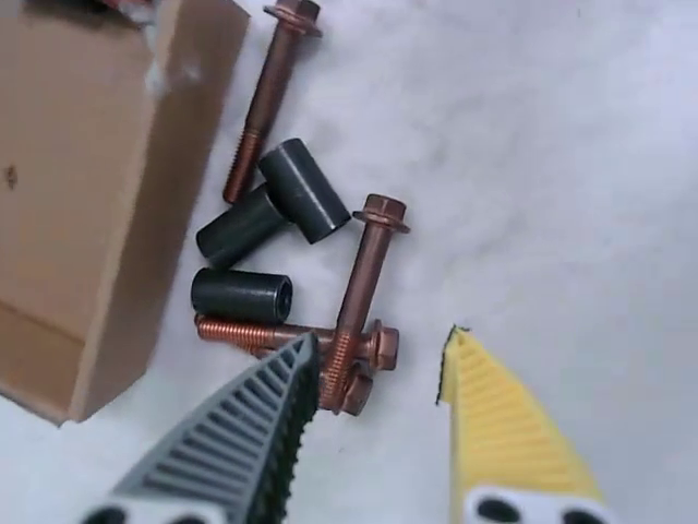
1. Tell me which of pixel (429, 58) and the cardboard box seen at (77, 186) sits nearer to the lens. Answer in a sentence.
Pixel (429, 58) is the nearer one.
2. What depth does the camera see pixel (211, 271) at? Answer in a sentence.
It's 213 mm away.
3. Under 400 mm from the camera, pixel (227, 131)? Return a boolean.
true
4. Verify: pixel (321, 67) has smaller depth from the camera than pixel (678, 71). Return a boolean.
false
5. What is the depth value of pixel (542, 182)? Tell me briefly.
181 mm or so.
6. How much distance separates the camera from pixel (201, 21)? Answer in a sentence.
The camera is 169 mm from pixel (201, 21).
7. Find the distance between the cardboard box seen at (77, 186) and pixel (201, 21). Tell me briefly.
About 116 mm, straight-line.
